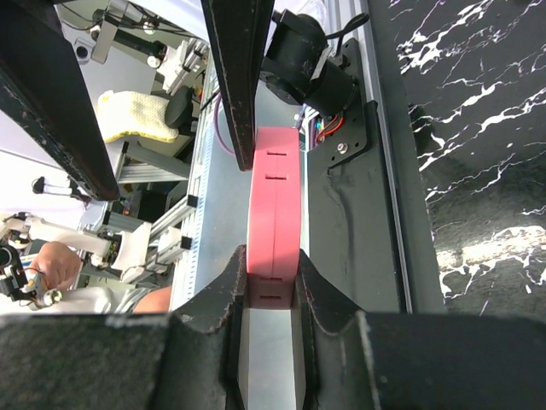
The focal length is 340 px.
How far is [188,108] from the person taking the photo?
6.827ft

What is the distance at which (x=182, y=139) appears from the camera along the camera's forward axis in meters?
2.758

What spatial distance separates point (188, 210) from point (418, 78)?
1.952ft

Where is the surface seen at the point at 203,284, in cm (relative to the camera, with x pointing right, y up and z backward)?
(-14.4, -15.1, -66.1)

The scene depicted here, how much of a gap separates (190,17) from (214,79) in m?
0.683

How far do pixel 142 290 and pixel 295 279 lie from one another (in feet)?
3.346

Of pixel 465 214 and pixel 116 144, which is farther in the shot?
pixel 116 144

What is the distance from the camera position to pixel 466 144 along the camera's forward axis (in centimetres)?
31.5

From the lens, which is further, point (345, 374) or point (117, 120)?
point (117, 120)

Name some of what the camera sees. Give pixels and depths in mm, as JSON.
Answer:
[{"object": "pink strip", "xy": [273, 188], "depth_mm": 109}]

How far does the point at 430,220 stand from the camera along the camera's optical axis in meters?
0.321

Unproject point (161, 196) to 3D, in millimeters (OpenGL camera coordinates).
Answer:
(-993, 102, -2890)

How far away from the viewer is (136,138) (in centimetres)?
228.1

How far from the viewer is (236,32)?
0.302 feet

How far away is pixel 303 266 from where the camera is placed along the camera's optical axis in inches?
4.41

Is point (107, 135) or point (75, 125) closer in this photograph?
point (75, 125)

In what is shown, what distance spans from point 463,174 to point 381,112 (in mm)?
148

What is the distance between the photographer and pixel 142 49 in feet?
4.143
